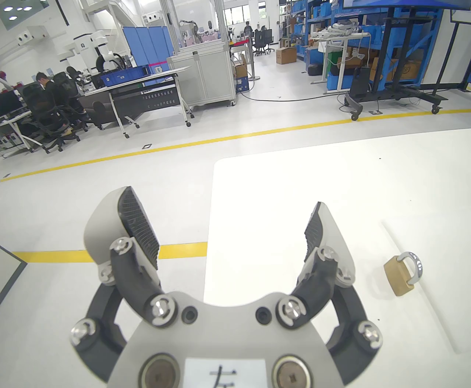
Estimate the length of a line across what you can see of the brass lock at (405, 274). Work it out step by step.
Real span: about 4.3 cm
Endpoints: (397, 255), (412, 289)
Apparent span = sqrt((412 - 397)^2 + (289 - 255)^2) = 37 px
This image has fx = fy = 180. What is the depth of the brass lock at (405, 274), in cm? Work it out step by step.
Depth = focal length * real span / apparent span = 180 * 4.3 / 37 = 20.9 cm
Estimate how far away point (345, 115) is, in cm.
203.1
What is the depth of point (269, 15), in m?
5.097
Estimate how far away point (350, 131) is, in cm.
179.7
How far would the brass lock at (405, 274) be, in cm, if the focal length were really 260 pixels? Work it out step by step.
Depth = focal length * real span / apparent span = 260 * 4.3 / 37 = 30.2 cm
